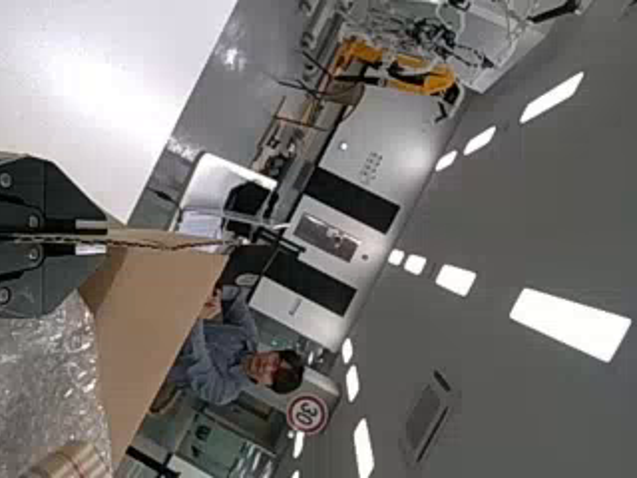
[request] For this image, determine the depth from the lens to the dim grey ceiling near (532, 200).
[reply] About 451.3 cm
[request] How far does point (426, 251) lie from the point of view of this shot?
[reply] About 750.2 cm
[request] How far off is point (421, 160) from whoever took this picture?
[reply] About 1016.8 cm
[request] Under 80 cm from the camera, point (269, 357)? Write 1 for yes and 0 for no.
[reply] 0
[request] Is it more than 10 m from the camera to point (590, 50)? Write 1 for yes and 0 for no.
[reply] 0
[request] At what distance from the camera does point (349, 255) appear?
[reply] About 1062.2 cm
